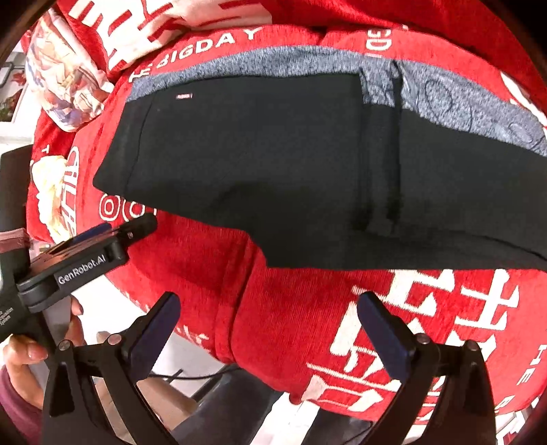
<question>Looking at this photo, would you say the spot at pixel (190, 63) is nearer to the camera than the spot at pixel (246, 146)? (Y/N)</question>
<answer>N.</answer>
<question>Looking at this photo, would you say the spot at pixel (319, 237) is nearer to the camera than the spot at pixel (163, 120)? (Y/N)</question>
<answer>Y.</answer>
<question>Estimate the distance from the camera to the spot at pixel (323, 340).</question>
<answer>163 mm.</answer>
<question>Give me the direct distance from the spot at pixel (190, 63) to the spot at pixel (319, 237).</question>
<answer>313 mm.</answer>
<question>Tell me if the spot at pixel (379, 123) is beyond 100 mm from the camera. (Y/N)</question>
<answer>Y.</answer>
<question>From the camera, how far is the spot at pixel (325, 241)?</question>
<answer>158 mm.</answer>
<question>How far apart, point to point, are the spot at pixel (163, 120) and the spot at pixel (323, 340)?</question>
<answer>288 mm.</answer>
